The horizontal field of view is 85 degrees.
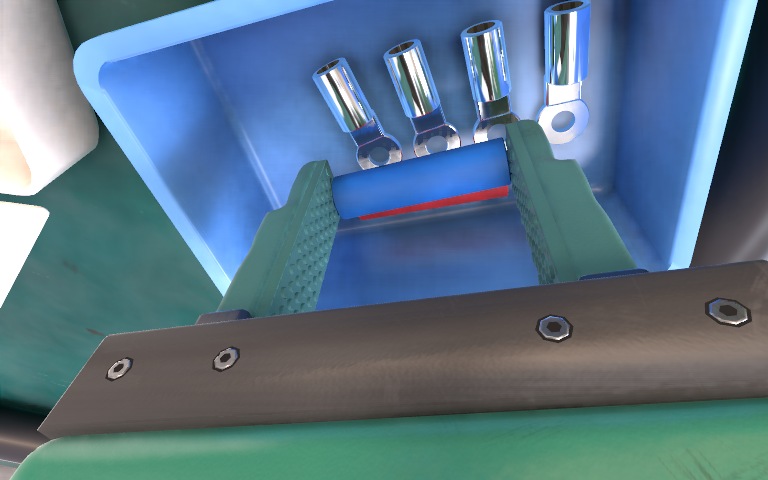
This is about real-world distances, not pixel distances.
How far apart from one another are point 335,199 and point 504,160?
0.058 metres

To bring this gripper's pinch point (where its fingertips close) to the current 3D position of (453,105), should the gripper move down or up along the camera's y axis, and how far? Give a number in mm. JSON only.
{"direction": "up", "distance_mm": 24}

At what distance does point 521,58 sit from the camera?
14.5cm

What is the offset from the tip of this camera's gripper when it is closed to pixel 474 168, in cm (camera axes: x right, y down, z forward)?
(1.7, 0.3, -1.4)

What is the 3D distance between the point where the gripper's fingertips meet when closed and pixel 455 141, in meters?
0.023

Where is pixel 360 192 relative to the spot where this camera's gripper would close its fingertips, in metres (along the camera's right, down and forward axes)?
(-0.020, 0.010, -0.005)

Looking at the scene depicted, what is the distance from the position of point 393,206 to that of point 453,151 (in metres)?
0.027

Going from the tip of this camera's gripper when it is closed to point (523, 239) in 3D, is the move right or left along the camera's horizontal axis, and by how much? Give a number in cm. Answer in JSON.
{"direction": "right", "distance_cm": 4.2}

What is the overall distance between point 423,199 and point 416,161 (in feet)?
0.043

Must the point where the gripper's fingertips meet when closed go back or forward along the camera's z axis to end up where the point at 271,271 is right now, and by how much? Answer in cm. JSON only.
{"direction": "back", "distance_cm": 4.4}

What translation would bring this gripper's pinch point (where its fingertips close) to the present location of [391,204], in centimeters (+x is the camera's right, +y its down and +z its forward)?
(-0.9, 1.4, -0.4)

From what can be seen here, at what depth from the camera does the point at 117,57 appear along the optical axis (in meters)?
0.104

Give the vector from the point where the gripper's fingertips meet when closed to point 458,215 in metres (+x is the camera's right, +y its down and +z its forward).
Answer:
(0.021, 0.015, 0.036)

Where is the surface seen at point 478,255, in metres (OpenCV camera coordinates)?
(0.037, 0.006, 0.164)

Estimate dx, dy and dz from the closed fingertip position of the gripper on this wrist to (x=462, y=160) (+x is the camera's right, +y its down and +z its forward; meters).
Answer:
(0.013, 0.000, -0.013)

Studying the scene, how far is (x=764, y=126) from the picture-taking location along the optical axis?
0.424 feet

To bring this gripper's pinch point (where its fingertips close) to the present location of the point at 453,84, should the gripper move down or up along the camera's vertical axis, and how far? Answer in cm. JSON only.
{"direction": "up", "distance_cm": 3.0}

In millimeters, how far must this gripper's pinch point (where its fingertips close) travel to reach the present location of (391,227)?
47

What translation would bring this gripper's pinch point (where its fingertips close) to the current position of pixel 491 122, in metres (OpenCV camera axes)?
(0.028, -0.017, 0.006)

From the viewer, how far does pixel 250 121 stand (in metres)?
0.168
